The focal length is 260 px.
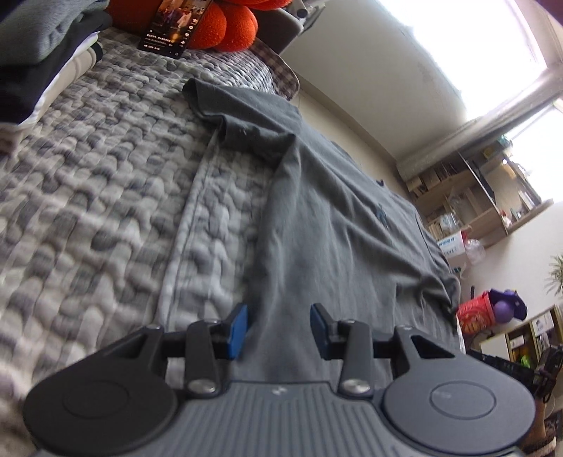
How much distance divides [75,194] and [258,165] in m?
0.180

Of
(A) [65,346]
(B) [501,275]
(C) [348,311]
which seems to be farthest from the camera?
(B) [501,275]

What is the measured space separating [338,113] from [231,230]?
2311 mm

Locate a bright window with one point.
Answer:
(467, 46)

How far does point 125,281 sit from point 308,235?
162 millimetres

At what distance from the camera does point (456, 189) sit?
213.5 centimetres

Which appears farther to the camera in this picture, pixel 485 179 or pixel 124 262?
pixel 485 179

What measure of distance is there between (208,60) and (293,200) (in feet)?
1.075

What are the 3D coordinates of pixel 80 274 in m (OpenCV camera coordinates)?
(-0.123, 0.016, 0.129)

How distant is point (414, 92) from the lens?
1.825 meters

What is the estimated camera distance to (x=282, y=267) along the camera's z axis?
0.208 m

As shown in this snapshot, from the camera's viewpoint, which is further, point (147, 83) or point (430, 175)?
point (430, 175)

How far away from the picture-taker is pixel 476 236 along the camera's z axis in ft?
5.855

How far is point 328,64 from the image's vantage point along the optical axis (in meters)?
1.771

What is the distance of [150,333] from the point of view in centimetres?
8.6

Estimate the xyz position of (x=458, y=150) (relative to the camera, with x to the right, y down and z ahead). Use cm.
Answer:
(174.5, -95.1, 200.5)

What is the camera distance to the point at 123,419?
42mm

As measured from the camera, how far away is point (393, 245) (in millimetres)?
385
